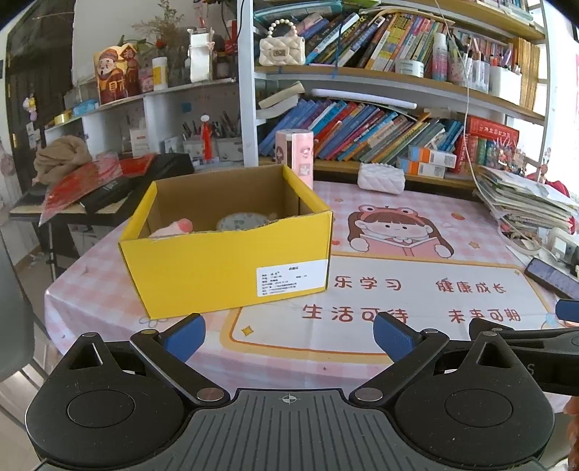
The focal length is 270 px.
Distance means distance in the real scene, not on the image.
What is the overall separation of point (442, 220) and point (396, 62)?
441 millimetres

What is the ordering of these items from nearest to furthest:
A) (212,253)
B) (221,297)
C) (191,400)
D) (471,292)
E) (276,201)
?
(191,400)
(212,253)
(221,297)
(471,292)
(276,201)

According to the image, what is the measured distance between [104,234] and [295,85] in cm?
104.6

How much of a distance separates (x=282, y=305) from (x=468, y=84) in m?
0.725

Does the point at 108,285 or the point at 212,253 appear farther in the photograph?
the point at 108,285

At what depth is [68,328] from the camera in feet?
1.195

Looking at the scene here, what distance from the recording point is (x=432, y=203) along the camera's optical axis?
0.625m

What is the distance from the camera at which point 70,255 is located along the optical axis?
1493 mm

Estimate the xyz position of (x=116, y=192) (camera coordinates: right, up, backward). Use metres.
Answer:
(-0.468, 0.153, -0.605)

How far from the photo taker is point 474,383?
55mm

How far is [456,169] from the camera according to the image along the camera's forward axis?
27.62 inches

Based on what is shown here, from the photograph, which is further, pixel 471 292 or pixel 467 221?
pixel 467 221

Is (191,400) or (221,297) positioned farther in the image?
(221,297)

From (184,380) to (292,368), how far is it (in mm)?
211

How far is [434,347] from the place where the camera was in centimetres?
8.0

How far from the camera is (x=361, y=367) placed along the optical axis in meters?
0.254

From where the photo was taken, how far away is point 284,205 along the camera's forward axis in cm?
49.6

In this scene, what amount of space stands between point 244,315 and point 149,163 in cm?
68.2

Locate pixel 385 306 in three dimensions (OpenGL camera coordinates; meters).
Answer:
(0.121, -0.072, -0.328)

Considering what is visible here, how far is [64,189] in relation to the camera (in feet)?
2.216

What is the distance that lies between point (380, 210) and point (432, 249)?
6.60 inches

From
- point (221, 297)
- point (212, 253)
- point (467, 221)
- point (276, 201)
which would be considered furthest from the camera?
point (467, 221)

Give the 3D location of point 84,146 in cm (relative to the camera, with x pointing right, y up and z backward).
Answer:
(-88.4, 44.2, -84.4)
